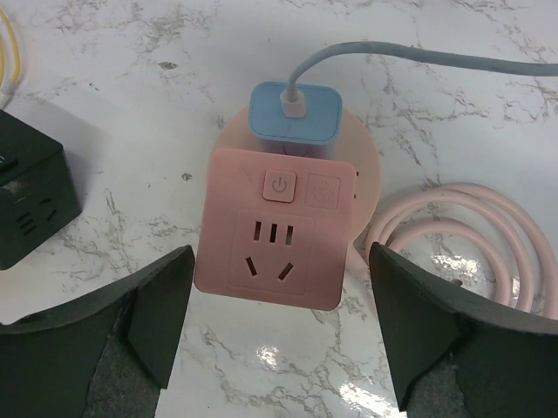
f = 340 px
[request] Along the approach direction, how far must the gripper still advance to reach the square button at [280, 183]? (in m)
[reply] 0.013m
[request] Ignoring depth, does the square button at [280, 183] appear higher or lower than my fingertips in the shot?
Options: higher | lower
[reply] higher
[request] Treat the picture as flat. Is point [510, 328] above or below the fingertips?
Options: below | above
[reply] below
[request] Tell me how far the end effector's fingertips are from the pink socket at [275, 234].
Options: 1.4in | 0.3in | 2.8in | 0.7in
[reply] 0.7in
